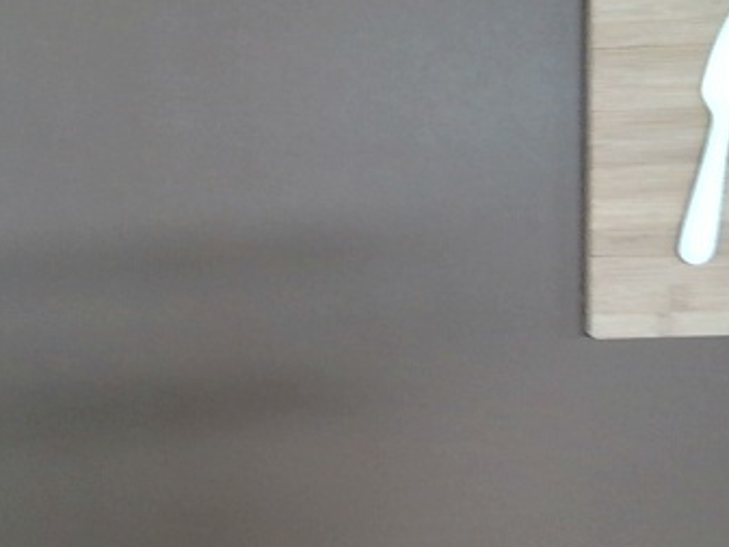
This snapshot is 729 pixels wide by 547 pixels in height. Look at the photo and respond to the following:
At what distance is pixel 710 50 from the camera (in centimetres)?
53.1

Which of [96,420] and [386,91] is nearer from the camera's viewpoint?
[386,91]

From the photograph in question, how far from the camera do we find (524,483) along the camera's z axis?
1.933 feet

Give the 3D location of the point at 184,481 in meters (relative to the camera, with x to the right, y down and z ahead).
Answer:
(-0.130, 0.151, 0.597)

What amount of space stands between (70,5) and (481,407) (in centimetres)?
38.7

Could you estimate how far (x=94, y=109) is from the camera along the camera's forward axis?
56.1cm

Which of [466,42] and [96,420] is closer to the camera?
[466,42]

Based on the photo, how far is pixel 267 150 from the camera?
56.2 cm

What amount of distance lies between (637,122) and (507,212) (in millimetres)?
99

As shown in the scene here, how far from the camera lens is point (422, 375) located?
581 mm

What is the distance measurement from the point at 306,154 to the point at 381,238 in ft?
0.248

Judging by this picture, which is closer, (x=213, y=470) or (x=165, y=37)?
(x=165, y=37)

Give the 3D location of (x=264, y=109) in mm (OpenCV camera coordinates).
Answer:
(-66, -108, 558)

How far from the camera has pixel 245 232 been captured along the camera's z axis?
571mm

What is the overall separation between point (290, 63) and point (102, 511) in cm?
34.7

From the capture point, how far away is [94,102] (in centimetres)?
56.1

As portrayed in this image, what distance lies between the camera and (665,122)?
0.538 m

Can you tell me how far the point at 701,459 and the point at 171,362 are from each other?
1.237 ft

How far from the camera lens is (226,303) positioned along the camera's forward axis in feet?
1.895

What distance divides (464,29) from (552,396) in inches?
9.98

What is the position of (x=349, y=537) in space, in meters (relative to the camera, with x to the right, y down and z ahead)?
(-0.011, 0.192, 0.599)
